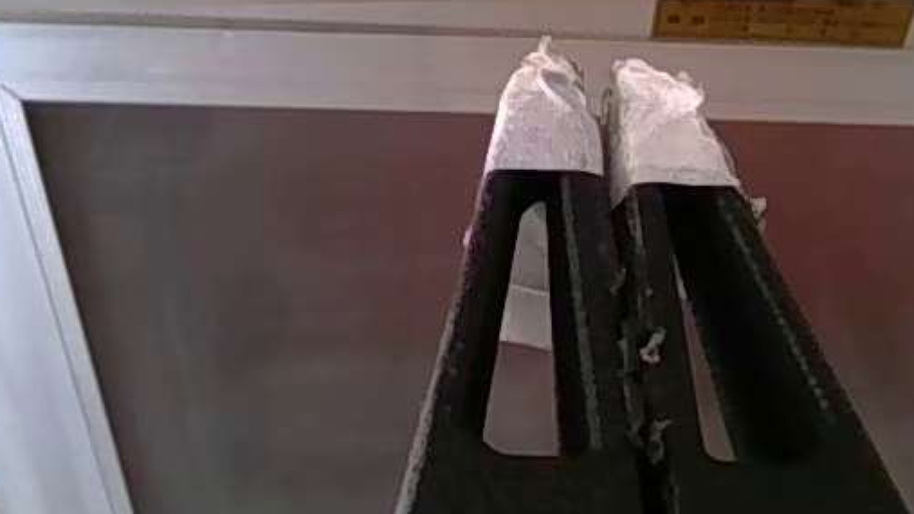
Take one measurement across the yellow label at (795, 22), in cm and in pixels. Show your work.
Physical span: about 8.8 cm
Endpoints: (651, 24), (912, 22)
Span in the image = sqrt((912 - 651)^2 + (24 - 22)^2) = 261 px
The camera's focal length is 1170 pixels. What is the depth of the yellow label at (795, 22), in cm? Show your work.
Distance = focal length * physical span / span in the image = 1170 * 8.8 / 261 = 39.4 cm
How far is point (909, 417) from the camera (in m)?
0.532
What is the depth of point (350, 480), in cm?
55.6
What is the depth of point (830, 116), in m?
0.411
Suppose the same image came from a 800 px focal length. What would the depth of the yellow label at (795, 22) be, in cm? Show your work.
Distance = focal length * physical span / span in the image = 800 * 8.8 / 261 = 27.0 cm
